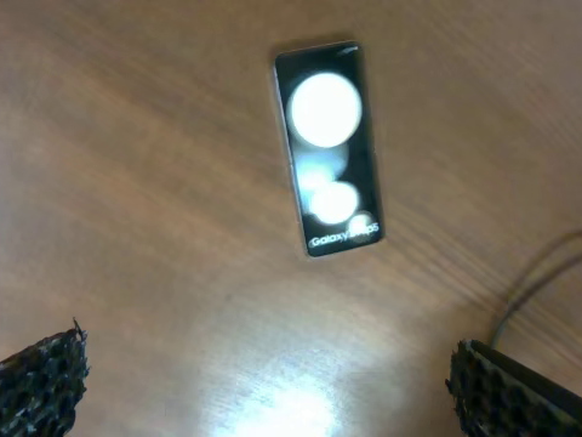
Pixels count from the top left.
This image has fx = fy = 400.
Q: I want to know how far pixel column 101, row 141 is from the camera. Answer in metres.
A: 0.288 m
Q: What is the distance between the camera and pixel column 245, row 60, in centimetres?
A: 30.0 cm
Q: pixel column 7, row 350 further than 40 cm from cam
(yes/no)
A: No
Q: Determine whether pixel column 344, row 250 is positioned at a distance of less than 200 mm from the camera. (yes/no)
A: No
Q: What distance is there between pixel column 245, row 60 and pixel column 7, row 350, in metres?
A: 0.295 m
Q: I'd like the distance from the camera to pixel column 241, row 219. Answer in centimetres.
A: 32.3 cm
